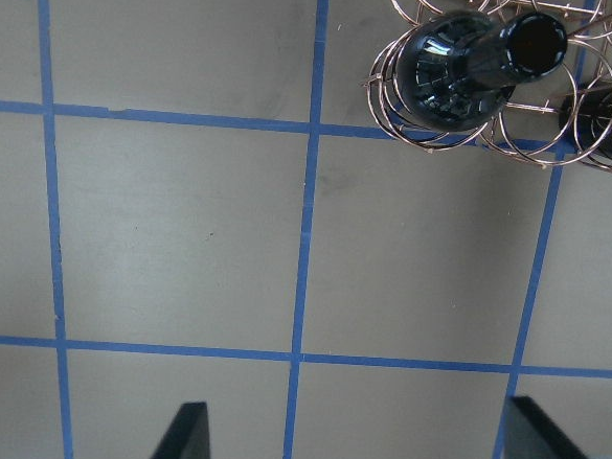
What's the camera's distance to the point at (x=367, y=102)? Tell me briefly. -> Maybe 0.447 metres.
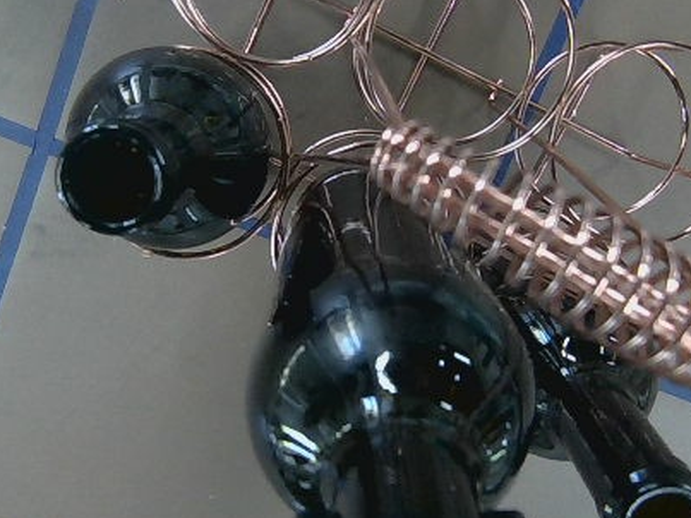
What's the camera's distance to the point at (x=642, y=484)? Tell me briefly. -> Maybe 0.219 metres.
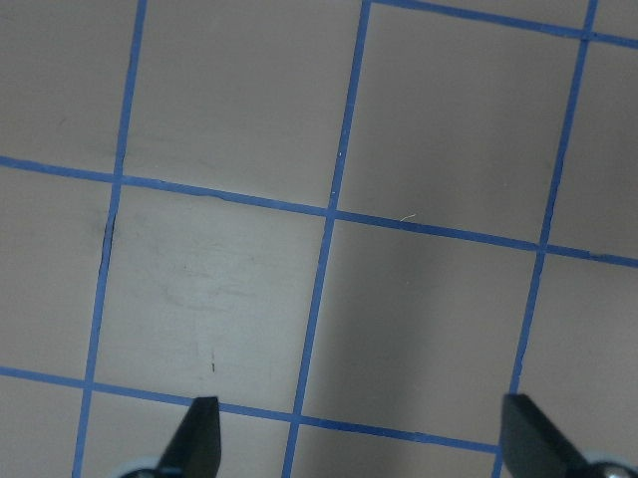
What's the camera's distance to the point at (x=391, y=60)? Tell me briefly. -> Maybe 0.505 metres.
